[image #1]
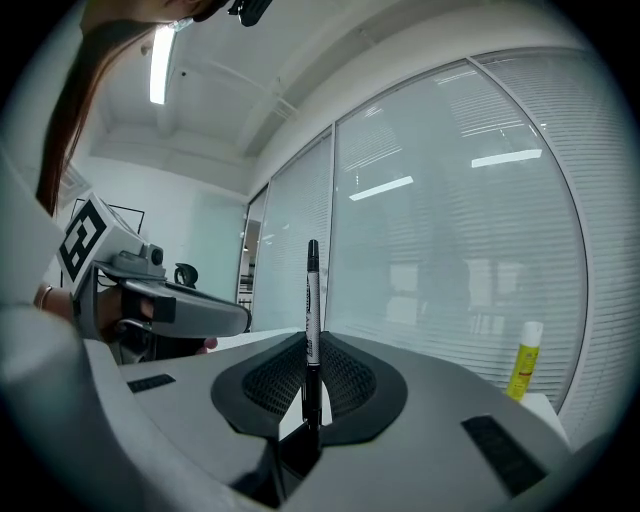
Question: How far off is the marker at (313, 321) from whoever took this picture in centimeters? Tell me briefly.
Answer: Around 10.6 centimetres.

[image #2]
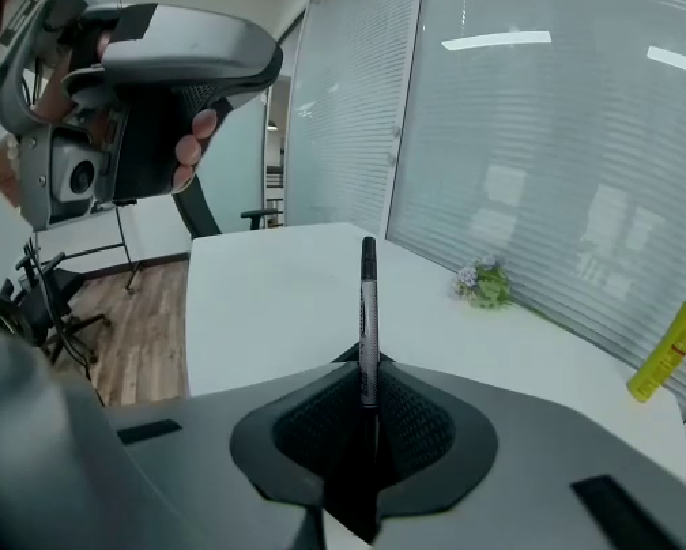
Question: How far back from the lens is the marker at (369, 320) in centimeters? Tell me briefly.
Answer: 11.4 centimetres or so.

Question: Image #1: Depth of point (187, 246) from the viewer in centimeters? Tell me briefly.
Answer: 177.1 centimetres, roughly.

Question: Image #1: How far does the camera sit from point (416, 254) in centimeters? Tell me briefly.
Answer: Depth: 50.7 centimetres.

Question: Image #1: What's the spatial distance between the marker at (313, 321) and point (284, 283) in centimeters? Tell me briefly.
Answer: Around 106.6 centimetres.

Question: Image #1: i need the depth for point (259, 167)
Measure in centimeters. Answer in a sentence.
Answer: The depth is 225.6 centimetres.

